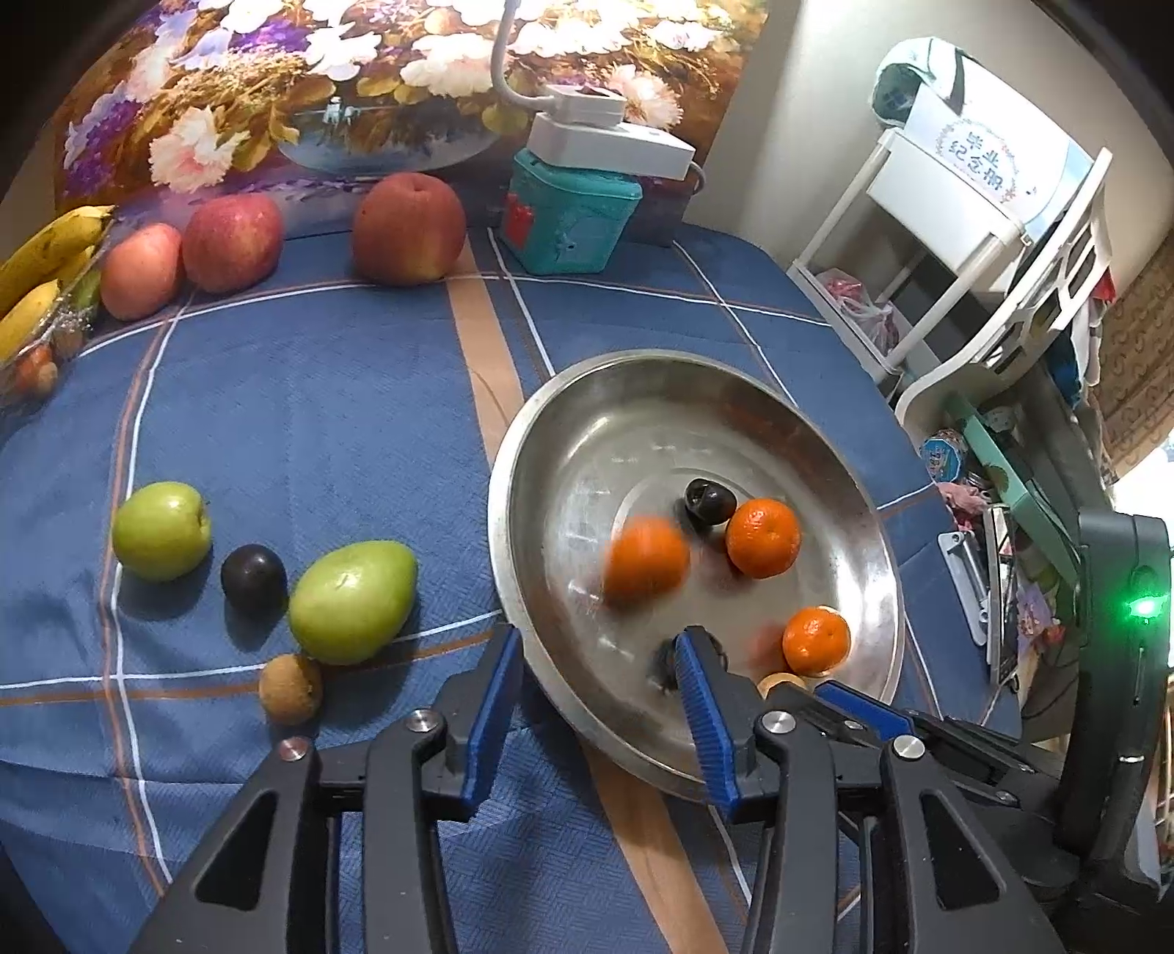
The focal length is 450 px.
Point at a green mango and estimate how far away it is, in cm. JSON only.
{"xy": [352, 591], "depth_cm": 12.8}
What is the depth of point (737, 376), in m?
0.252
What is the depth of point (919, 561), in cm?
29.5
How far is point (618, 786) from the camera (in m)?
0.154
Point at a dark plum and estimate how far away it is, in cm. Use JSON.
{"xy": [252, 575], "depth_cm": 12.7}
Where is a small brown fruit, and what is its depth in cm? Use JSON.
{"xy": [292, 687], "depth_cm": 11.8}
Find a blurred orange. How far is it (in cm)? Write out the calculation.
Pixel: (645, 562)
Endpoints: (608, 554), (684, 577)
Span in the image = √((684 - 608)² + (577 - 554)²) = 79 px
Real span ≈ 3.3 cm
Depth = focal length × real span / span in the image = 450 × 3.3 / 79 = 18.8 cm
